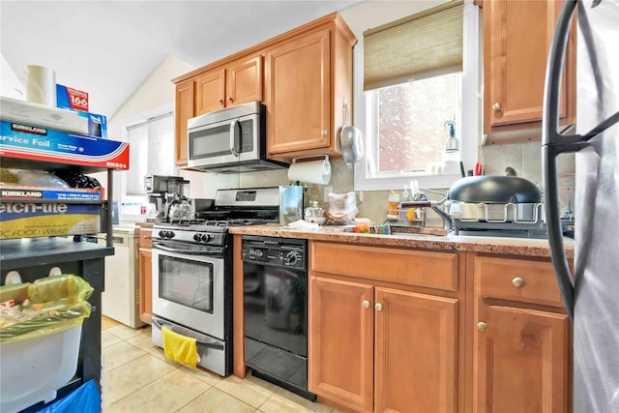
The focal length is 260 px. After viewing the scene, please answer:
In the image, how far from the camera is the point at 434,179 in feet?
5.76

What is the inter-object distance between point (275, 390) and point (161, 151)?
9.74 ft

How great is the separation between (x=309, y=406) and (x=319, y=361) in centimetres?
29

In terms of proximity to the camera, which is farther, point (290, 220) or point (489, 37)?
point (290, 220)

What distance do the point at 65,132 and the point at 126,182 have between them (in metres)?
3.21

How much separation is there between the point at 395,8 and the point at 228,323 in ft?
7.97

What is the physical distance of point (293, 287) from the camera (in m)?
1.43

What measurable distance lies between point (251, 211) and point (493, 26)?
194 cm

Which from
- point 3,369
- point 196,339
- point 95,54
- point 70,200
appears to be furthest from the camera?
point 95,54

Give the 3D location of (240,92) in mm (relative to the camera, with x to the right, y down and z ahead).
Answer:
(-572, -944, 2148)

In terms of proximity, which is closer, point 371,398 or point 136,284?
point 371,398

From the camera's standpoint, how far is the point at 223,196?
2.41 metres

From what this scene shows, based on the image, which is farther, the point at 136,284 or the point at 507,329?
the point at 136,284

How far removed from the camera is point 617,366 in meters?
0.43

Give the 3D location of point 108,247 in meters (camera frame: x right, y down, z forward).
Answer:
(-0.71, 0.14, 0.92)

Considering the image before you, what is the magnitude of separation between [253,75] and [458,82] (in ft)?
4.89

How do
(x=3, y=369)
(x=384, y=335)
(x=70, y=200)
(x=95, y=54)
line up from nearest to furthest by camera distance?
(x=3, y=369) → (x=70, y=200) → (x=384, y=335) → (x=95, y=54)

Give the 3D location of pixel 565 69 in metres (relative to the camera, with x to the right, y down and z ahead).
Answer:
(1.14, -0.61, 1.16)

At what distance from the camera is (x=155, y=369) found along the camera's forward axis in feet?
5.69

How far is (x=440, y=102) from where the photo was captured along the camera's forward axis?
1.79m

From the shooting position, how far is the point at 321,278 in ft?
4.42

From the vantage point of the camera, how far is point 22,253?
756mm

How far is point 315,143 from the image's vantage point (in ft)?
5.97
